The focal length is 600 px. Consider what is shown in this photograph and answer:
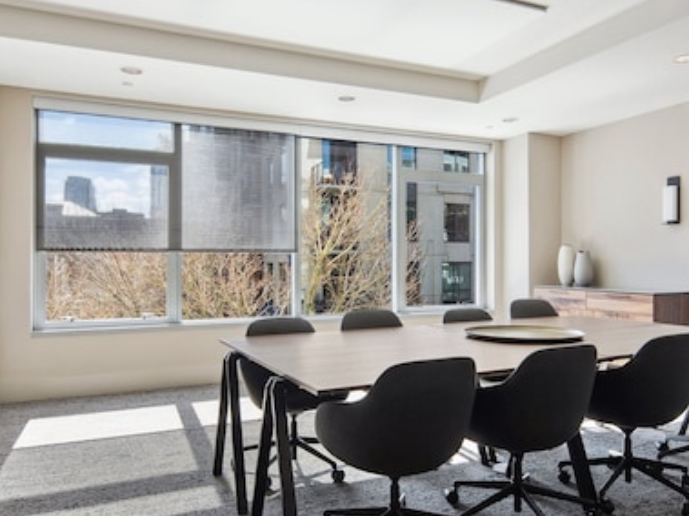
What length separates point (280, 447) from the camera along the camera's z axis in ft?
7.22

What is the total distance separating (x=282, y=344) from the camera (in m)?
3.15

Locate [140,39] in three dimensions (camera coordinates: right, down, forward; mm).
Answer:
(-1437, -1547, 4411)

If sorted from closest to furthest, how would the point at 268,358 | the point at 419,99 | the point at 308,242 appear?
1. the point at 268,358
2. the point at 419,99
3. the point at 308,242

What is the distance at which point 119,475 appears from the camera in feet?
10.9

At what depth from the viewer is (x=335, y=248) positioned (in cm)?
658

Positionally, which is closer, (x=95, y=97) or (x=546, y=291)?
(x=95, y=97)

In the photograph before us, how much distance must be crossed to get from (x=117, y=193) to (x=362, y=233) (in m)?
2.55

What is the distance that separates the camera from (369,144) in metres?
6.75

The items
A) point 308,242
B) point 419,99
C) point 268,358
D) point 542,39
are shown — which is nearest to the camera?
point 268,358

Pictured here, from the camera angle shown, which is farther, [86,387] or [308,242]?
[308,242]

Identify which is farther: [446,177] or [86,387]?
[446,177]

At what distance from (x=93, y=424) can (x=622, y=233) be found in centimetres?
522

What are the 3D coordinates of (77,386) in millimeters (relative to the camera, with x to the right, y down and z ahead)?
(-2321, 1125, 5286)

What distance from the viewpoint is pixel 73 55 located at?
14.5ft

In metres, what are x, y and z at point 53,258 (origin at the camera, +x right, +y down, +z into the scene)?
(-2.58, 0.02, 5.48)

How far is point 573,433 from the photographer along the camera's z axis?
243 centimetres

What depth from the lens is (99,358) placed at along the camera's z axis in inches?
211

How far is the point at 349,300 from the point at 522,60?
3031 millimetres

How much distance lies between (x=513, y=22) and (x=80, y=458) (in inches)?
158

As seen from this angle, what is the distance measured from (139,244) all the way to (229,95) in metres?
1.59

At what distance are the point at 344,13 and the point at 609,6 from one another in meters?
1.77

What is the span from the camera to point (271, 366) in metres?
2.48
